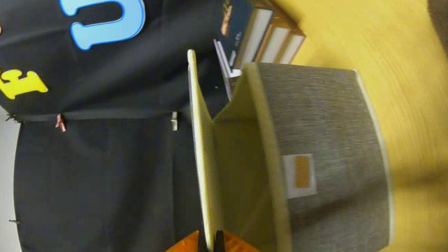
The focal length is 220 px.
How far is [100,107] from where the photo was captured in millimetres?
1109

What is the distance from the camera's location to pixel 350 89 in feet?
0.773

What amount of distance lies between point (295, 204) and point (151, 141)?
105.9cm

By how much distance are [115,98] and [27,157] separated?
2.421 feet

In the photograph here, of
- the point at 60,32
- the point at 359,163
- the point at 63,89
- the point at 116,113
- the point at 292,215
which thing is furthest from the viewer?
the point at 116,113

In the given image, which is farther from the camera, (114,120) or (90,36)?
(114,120)

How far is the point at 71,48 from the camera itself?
2.376 feet

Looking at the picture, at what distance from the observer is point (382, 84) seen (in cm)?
23.1

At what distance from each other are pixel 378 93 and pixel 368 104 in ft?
0.089

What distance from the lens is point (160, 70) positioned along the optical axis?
3.094ft

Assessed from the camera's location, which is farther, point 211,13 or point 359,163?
point 211,13

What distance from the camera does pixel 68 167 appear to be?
968 millimetres

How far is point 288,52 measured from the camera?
394 millimetres

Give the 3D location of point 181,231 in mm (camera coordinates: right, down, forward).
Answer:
(-198, 574, 925)

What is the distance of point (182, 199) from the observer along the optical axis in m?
1.002

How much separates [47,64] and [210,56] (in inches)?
30.67

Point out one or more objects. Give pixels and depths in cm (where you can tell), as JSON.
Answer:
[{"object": "grey fabric storage box", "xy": [332, 167], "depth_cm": 18.4}, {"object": "wooden table", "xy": [409, 92]}]

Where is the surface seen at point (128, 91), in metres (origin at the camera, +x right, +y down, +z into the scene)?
(-0.481, -0.211, 1.038)
